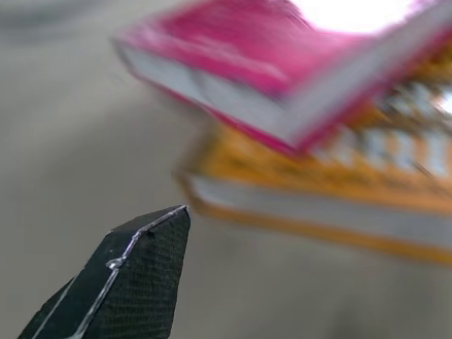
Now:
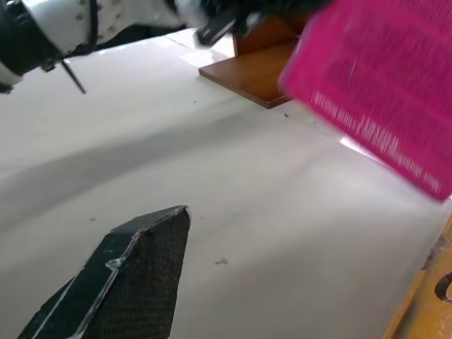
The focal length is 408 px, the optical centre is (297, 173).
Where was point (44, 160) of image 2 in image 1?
out of view
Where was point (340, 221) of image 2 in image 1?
hidden
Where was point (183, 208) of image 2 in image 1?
on the gripper
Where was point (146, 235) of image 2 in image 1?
on the gripper
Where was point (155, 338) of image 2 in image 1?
on the gripper
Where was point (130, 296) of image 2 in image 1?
on the gripper
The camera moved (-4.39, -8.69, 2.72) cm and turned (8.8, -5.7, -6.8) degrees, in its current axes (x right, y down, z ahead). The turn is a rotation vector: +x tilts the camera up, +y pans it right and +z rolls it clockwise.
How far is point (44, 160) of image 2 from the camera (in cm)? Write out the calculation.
Match in image 1: out of view, so can't triangulate
Depth by eye ≈ 40.7 cm
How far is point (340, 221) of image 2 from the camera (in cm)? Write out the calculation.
Match in image 1: hidden, so can't triangulate
Depth by eye ≈ 30.8 cm
